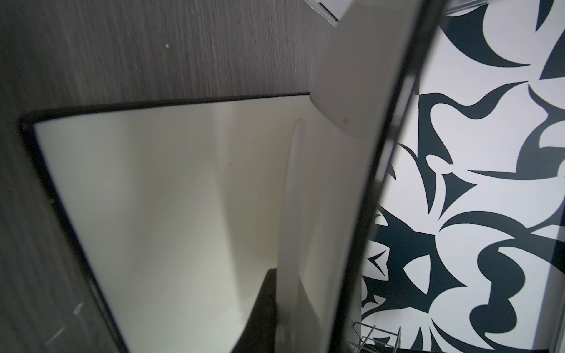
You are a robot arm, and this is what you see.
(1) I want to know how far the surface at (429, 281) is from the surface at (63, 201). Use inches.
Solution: 28.4 in
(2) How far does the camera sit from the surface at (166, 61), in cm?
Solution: 12.4 cm
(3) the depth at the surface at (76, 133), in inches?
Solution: 3.6 in
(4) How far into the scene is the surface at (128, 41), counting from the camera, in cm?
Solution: 10.8 cm
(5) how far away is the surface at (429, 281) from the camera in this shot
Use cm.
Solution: 54.3 cm
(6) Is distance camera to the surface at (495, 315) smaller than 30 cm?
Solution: nope
